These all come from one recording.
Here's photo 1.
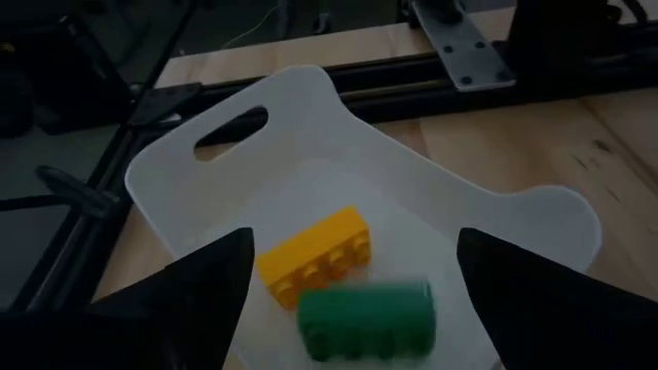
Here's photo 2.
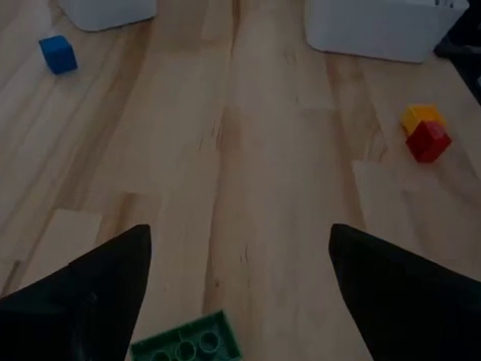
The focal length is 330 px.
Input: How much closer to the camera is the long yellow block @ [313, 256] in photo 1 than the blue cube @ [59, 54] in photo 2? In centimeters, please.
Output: 20.4 cm
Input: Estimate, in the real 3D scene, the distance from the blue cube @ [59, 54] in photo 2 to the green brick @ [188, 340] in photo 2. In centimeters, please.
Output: 34.6 cm
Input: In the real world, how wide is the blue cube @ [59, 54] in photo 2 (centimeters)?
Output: 3.4 cm
